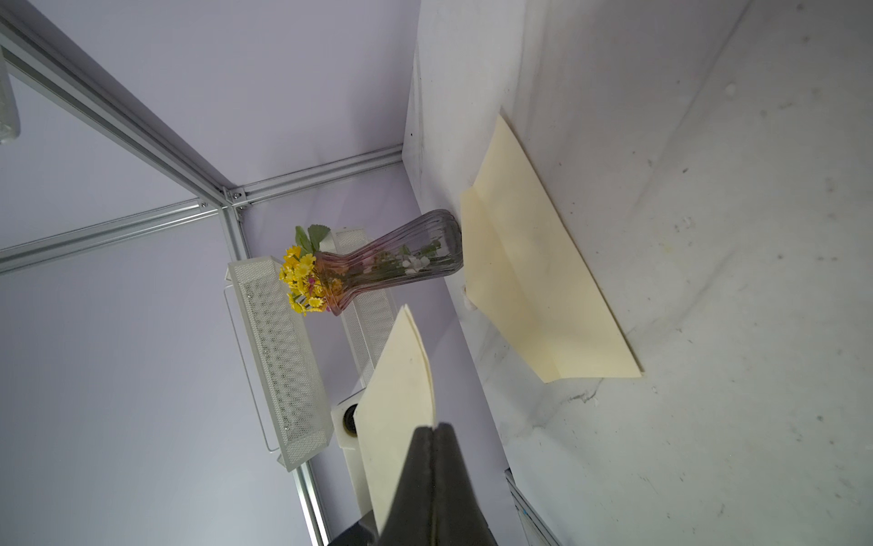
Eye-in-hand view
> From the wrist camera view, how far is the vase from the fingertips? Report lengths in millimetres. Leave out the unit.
379
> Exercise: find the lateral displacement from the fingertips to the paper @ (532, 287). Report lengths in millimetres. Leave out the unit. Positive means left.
-102
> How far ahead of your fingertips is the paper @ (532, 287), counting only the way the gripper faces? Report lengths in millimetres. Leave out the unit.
211
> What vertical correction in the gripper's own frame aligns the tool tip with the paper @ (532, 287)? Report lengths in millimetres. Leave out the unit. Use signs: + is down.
71
